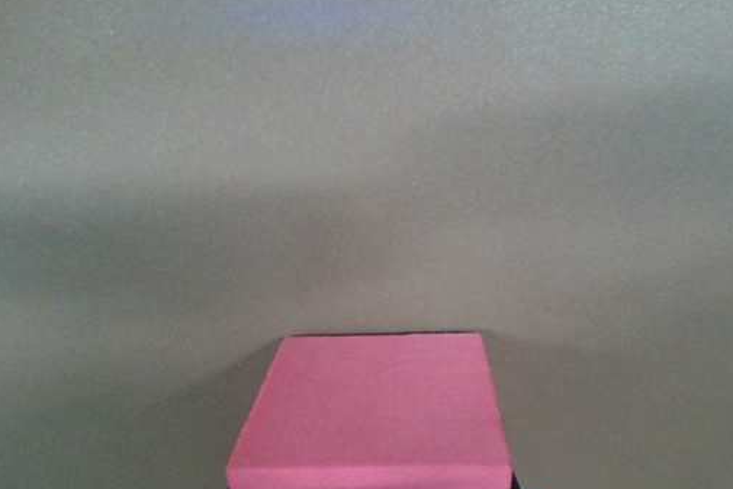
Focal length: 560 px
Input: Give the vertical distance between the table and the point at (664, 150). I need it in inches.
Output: 0.0 inches
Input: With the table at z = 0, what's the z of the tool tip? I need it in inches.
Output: 0.9 inches
